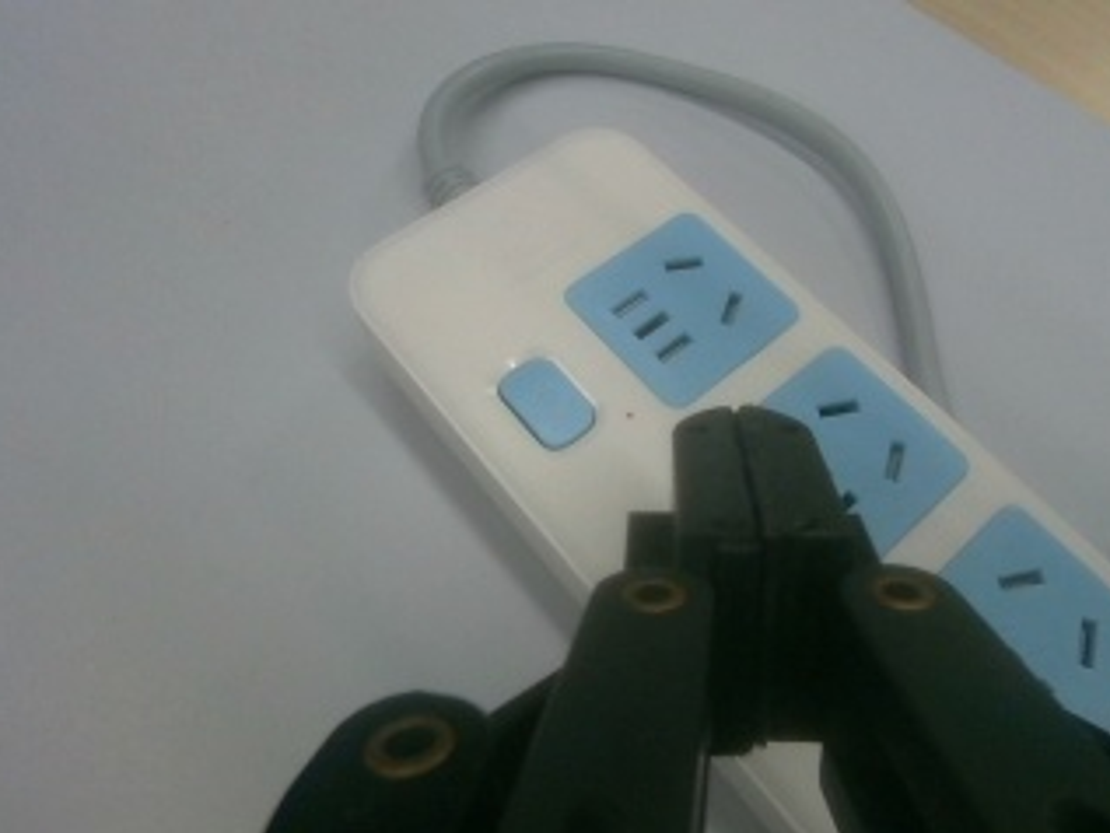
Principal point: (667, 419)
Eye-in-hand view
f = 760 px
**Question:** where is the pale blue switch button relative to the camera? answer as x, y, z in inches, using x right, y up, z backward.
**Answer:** -0.9, 0.2, -5.4

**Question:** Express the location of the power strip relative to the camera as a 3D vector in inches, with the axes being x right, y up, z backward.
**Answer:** -0.7, 0.8, -5.8

